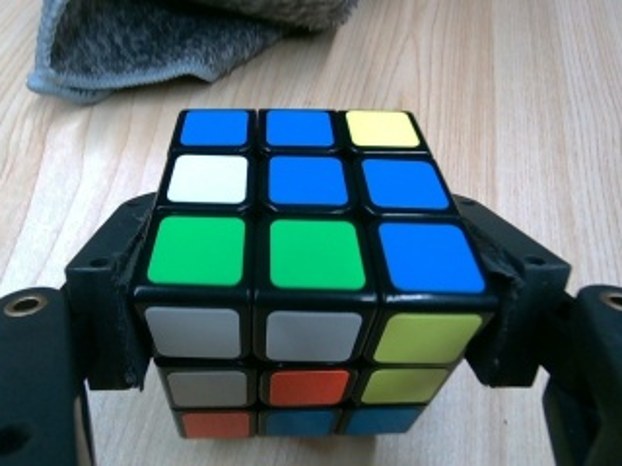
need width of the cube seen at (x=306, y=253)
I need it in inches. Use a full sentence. For the cube seen at (x=306, y=253), the width is 2.3in.
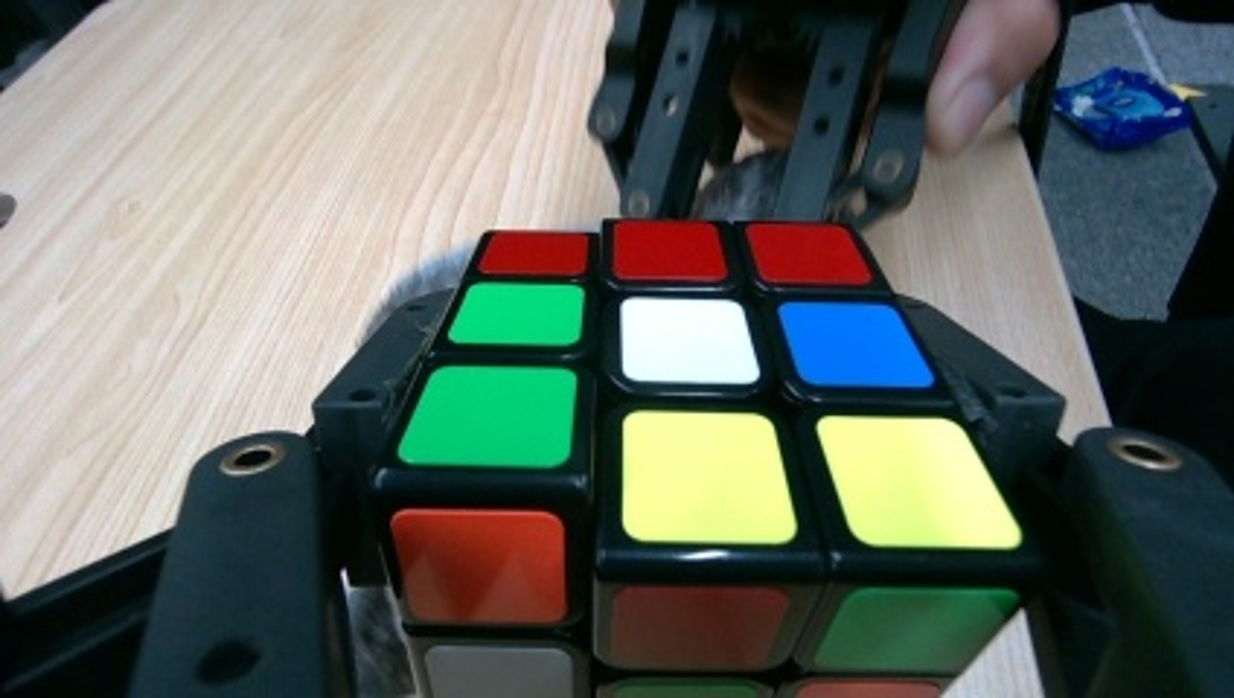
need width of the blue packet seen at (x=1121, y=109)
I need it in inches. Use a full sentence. For the blue packet seen at (x=1121, y=109), the width is 7.1in.
